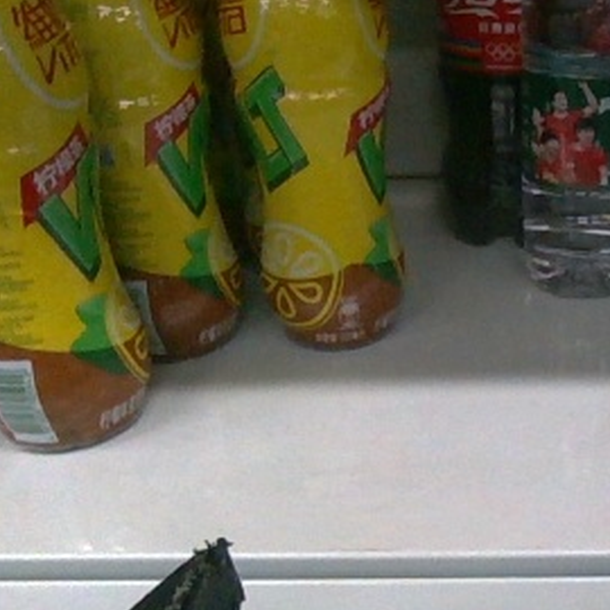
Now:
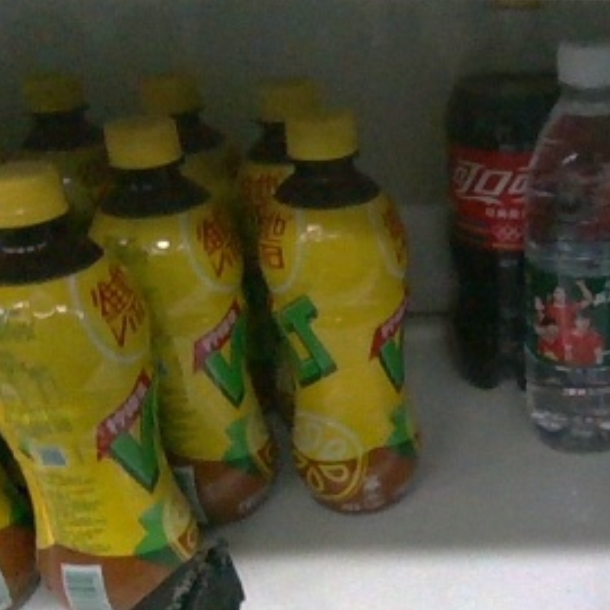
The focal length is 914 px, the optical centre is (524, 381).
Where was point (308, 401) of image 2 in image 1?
[277, 207]
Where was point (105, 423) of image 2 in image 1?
[31, 177]
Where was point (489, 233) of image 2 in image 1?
[482, 53]
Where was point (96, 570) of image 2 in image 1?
[25, 367]
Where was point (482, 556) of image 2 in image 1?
[473, 387]
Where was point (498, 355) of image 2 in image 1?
[492, 204]
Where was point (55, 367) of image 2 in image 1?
out of view
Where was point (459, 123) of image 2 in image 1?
out of view
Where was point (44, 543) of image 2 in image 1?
out of view
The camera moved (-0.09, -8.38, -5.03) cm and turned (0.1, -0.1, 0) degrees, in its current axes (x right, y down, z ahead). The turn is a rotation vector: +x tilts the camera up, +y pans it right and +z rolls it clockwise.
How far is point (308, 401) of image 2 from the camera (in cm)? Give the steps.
Same point in image 1: (277, 207)
Lens distortion: small
Without the rotation = (277, 207) rotated by (-0.1, 0.1, 0) degrees = (279, 209)
Disparity in y = 209 - 401 = -192 px
Pixels from centre = 209 - 381 = -172 px
Depth = (focal length * move down - pixels from centre * move ahead) / disparity = (914 * (-8.38) - (-172) * (-5.03)) / (-192) = (-7659.32 - 865.16) / (-192) = -8524.48 / (-192) = 44.4 cm
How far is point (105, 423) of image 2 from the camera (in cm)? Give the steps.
Same point in image 1: (31, 177)
Lens distortion: small
Without the rotation = (31, 177) rotated by (-0.1, 0.1, 0) degrees = (33, 179)
Disparity in y = 179 - 423 = -244 px
Pixels from centre = 179 - 381 = -202 px
Depth = (focal length * move down - pixels from centre * move ahead) / disparity = (914 * (-8.38) - (-202) * (-5.03)) / (-244) = (-7659.32 - 1016.06) / (-244) = -8675.38 / (-244) = 35.6 cm
